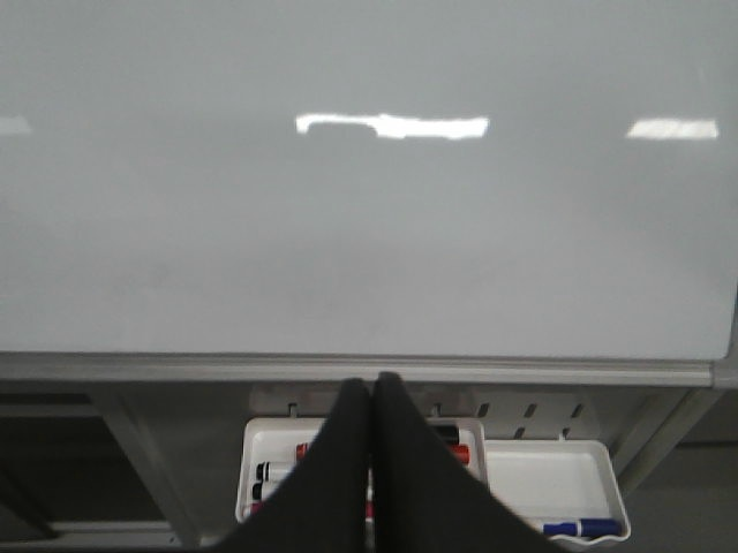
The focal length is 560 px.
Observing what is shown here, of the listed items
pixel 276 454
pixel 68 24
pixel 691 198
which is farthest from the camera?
pixel 276 454

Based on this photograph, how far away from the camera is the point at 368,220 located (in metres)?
0.330

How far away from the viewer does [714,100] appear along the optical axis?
312mm

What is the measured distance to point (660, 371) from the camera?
36.7 cm

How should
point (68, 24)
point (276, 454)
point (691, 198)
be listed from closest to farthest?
point (68, 24) < point (691, 198) < point (276, 454)

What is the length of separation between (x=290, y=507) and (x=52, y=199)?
0.312m

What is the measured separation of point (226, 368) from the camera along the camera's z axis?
352 mm

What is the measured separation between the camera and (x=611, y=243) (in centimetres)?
33.9

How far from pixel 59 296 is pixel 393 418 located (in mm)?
310

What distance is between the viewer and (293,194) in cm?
32.4

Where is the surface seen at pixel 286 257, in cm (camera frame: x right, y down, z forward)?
(-5.2, -0.4, 33.6)

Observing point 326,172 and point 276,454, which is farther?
point 276,454

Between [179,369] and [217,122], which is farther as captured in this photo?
[179,369]

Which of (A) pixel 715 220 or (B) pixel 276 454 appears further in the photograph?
(B) pixel 276 454

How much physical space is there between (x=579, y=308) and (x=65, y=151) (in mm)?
314

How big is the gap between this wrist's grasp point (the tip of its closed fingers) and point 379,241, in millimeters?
222

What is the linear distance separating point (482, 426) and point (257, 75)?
0.345 metres

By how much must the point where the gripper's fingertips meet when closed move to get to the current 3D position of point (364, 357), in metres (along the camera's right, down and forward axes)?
(-0.006, 0.027, 0.240)

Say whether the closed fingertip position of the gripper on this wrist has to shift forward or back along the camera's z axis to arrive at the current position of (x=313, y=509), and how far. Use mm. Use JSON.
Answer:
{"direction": "back", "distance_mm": 47}

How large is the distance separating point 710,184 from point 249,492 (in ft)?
1.258

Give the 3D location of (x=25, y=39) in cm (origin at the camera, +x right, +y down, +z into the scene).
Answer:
(-18.2, -11.8, 29.8)

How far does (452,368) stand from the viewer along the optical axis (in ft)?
1.177

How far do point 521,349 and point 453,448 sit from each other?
14.7cm

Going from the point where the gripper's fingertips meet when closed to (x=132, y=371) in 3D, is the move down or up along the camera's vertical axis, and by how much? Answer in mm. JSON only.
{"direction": "down", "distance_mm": 34}

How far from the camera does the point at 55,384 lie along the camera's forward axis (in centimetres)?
35.4

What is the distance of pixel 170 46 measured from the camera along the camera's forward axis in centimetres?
30.0

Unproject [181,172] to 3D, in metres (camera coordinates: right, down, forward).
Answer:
(-0.108, -0.052, 0.320)
